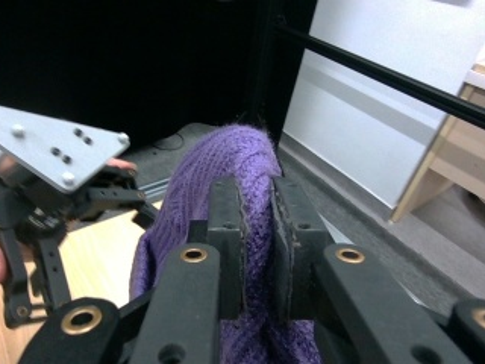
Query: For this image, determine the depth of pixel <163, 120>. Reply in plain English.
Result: The depth of pixel <163, 120> is 1.678 meters.
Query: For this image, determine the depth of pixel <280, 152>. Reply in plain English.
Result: The depth of pixel <280, 152> is 1.896 meters.
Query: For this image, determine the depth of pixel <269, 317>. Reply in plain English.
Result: The depth of pixel <269, 317> is 0.093 meters.
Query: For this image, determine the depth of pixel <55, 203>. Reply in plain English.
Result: The depth of pixel <55, 203> is 0.207 meters.
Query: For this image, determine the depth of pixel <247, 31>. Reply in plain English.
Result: The depth of pixel <247, 31> is 1.671 meters.
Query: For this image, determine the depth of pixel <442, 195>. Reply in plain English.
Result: The depth of pixel <442, 195> is 1.741 meters.
